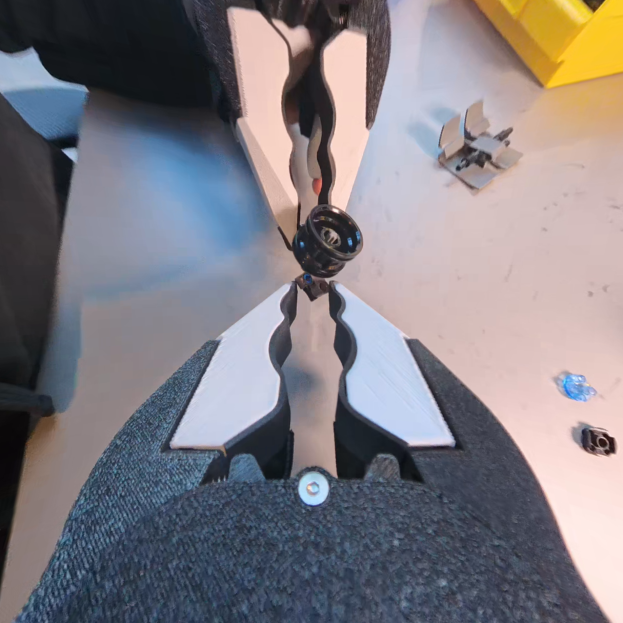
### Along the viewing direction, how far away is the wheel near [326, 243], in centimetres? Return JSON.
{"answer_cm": 13.4}

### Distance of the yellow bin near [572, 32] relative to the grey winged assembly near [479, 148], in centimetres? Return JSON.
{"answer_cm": 10.8}

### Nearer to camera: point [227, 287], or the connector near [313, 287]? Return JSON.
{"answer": "connector near [313, 287]"}

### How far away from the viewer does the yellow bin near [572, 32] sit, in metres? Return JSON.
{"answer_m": 0.202}

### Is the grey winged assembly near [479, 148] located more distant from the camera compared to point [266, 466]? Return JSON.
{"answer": true}

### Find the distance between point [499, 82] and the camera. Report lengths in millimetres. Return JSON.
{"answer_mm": 251}

